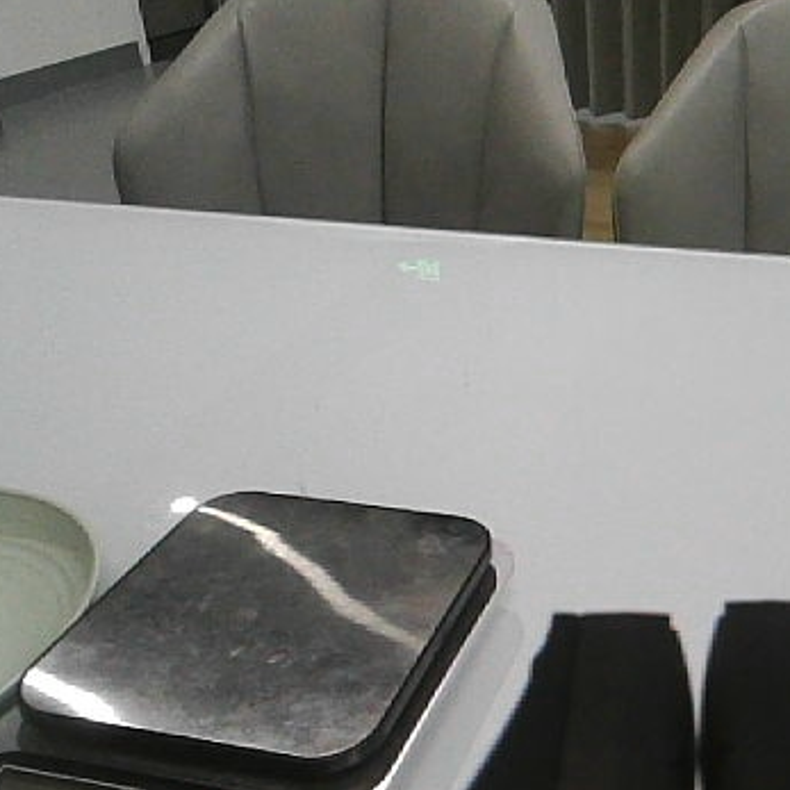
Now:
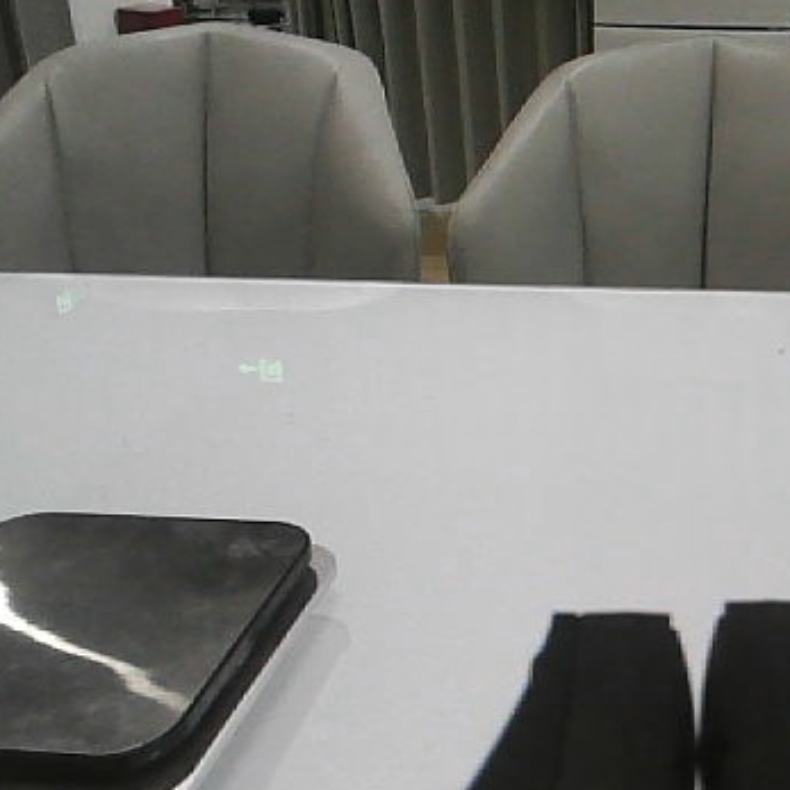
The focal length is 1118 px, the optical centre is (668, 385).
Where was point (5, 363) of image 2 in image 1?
[206, 312]
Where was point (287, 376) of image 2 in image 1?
[462, 341]
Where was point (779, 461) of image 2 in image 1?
out of view
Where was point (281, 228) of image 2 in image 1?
[452, 168]
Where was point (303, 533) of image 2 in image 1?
[484, 531]
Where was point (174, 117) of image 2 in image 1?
[355, 54]
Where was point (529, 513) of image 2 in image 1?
[693, 510]
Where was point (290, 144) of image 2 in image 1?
[464, 85]
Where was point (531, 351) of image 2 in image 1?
[695, 325]
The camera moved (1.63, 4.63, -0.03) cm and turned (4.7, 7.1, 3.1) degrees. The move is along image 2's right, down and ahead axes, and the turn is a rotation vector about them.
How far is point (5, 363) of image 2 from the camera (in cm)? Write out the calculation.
Match in image 1: (206, 312)
Lens distortion: small
Without the rotation = (206, 312) rotated by (-4.7, -7.1, -3.1) degrees = (34, 433)
Disparity in y = 433 − 363 = 70 px
Pixels from centre = 433 − 385 = 48 px
Depth = (focal length × move down − pixels from centre × move ahead) ÷ disparity = (1118 × 4.63 − 48 × (-0.03)) ÷ 70 = (5176.34 − (-1.44)) ÷ 70 = 5177.78 ÷ 70 = 74.0 cm
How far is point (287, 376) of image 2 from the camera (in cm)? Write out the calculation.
Match in image 1: (462, 341)
Lens distortion: small
Without the rotation = (462, 341) rotated by (-4.7, -7.1, -3.1) degrees = (315, 448)
Disparity in y = 448 − 376 = 72 px
Pixels from centre = 448 − 385 = 63 px
Depth = (focal length × move down − pixels from centre × move ahead) ÷ disparity = (1118 × 4.63 − 63 × (-0.03)) ÷ 72 = (5176.34 − (-1.89)) ÷ 72 = 5178.23 ÷ 72 = 71.9 cm
